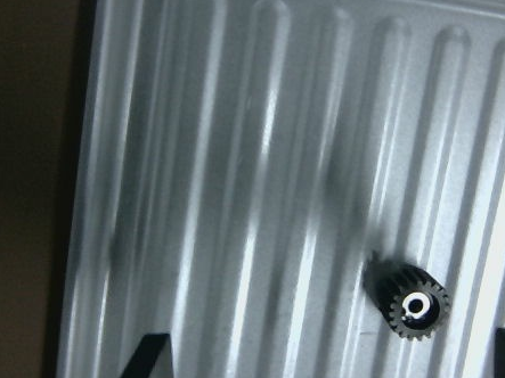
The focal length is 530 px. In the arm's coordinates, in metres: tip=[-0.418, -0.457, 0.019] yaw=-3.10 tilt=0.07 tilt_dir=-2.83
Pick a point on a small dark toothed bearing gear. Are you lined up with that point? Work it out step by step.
Small dark toothed bearing gear: at (414, 303)
Where the gripper would land: (322, 319)
Gap right in the picture ≈ 0.029 m
Gap up in the picture ≈ 0.008 m
Picture right, in the arm's axes = (cos(yaw), sin(yaw)) = (cos(-3.10), sin(-3.10)) = (-0.999, -0.042)
Picture up, in the arm's axes = (-sin(yaw), cos(yaw)) = (0.042, -0.999)
Move = gap right × picture right + gap up × picture up = 0.029 × (-0.999, -0.042) + 0.008 × (0.042, -0.999) = (-0.029, -0.009) m
New position = tip + move = (-0.418, -0.457) + (-0.029, -0.009) = (-0.447, -0.466) m
Length of the move = √((-0.029)² + (-0.009)²) = 0.030 m
Lined up (within 0.02 m)? 0.030 ≥ 0.02, so no
